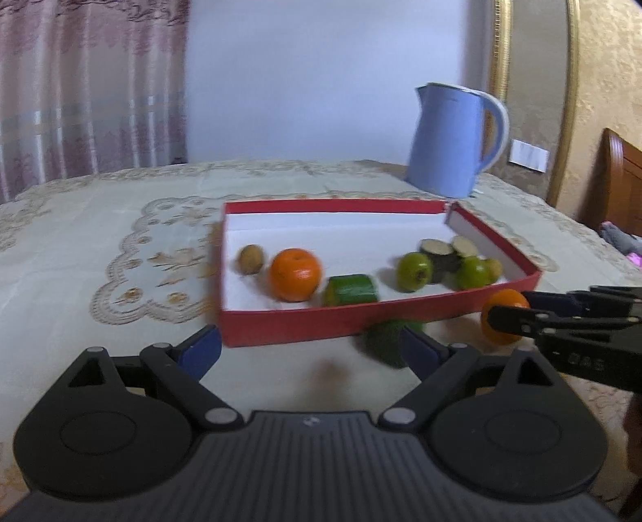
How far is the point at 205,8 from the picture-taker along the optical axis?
88.3 cm

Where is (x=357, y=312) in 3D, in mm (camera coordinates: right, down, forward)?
(24, 34, 201)

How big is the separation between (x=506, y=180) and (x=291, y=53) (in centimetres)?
96.6

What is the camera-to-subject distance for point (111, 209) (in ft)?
1.22

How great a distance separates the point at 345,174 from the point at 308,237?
0.33m

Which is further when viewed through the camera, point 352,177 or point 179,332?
point 352,177

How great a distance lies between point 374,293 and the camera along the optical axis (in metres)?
0.22

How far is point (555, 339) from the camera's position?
11.8 centimetres

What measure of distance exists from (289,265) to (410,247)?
17.4 cm

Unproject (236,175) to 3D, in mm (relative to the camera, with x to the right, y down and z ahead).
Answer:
(-156, -159, 535)

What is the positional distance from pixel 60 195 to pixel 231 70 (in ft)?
3.03

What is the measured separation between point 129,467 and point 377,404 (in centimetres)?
15.5

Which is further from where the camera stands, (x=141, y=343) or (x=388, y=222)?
(x=388, y=222)

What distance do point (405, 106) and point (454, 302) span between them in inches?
41.64

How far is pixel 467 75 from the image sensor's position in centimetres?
90.8

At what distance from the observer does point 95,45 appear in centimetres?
55.0

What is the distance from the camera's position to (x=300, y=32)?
0.94 metres

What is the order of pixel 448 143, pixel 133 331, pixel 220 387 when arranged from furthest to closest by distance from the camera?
pixel 448 143 > pixel 133 331 > pixel 220 387

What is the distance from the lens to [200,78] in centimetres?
105.7

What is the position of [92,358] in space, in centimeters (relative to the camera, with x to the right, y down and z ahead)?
(-7.5, 3.3, 7.5)

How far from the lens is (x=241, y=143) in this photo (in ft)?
3.95

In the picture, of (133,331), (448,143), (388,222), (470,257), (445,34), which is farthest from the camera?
(445,34)

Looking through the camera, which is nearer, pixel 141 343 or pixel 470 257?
pixel 141 343
